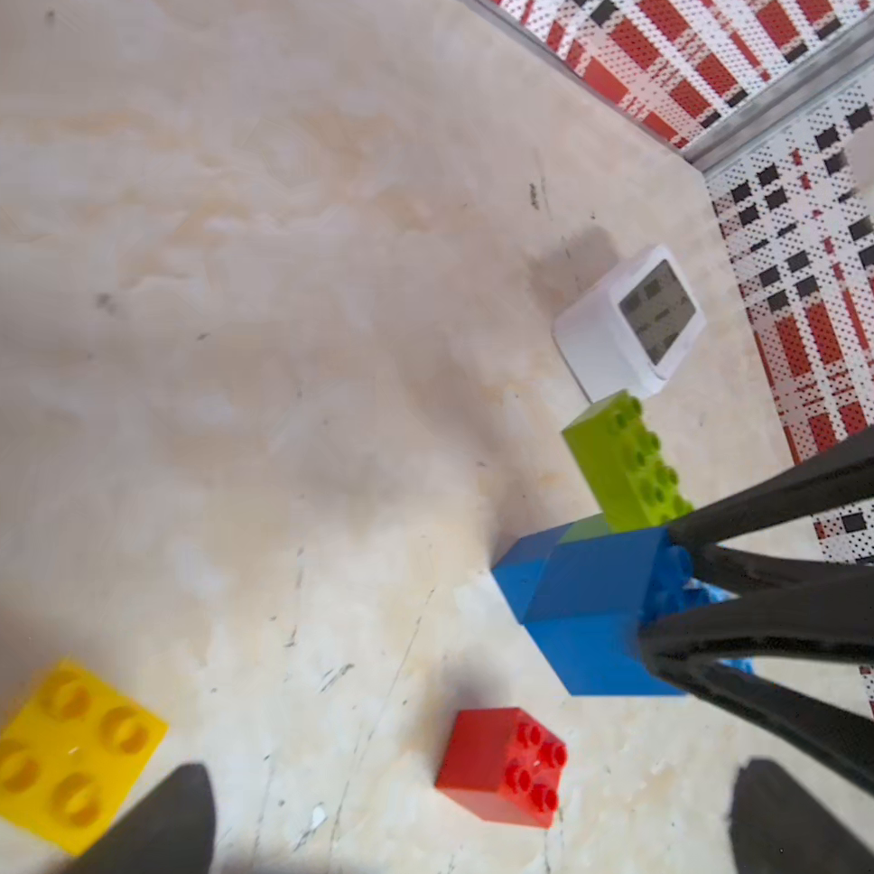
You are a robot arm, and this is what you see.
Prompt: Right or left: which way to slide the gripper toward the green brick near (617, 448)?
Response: right

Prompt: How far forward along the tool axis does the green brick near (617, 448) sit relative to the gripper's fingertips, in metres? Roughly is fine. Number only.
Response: 0.16

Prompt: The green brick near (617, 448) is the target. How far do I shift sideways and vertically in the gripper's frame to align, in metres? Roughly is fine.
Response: 0.06 right, 0.02 down

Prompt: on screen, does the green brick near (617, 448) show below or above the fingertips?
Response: above

